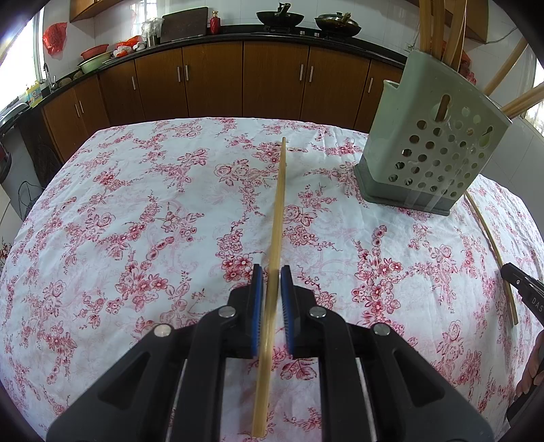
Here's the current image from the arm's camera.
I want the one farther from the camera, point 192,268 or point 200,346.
point 192,268

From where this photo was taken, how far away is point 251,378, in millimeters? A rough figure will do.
88 millimetres

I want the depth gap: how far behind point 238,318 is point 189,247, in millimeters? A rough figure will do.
62 millimetres

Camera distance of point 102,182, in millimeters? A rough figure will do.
173 millimetres

